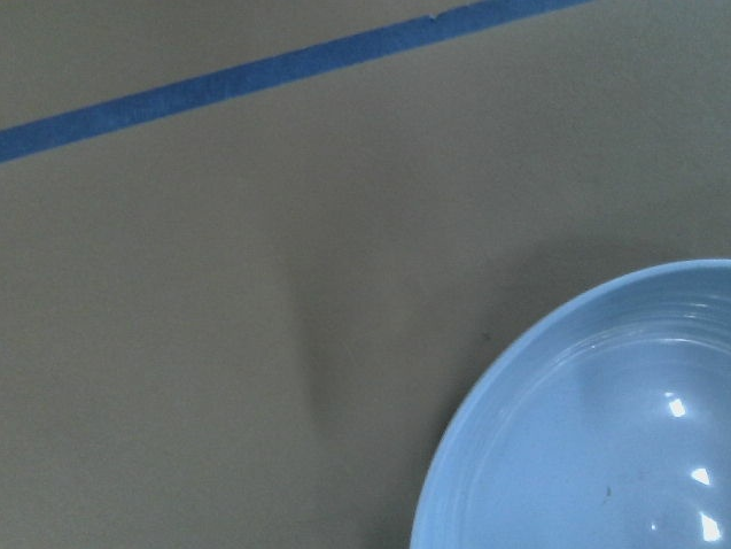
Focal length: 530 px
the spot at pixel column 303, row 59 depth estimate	18 centimetres.
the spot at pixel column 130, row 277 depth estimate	18 centimetres.
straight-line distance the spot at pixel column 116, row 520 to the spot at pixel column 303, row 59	17 centimetres.
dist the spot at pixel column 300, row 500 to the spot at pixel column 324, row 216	10 centimetres.
